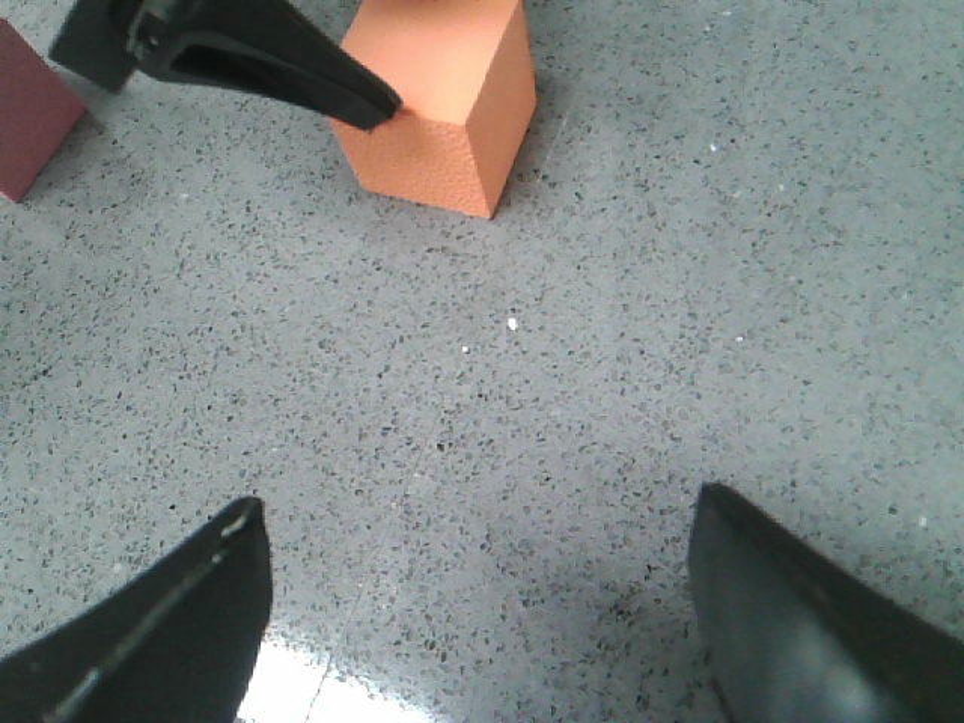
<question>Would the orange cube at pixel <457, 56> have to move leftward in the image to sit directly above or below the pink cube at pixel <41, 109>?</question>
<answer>yes</answer>
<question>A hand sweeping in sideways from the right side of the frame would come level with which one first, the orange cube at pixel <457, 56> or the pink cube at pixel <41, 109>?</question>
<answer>the orange cube</answer>
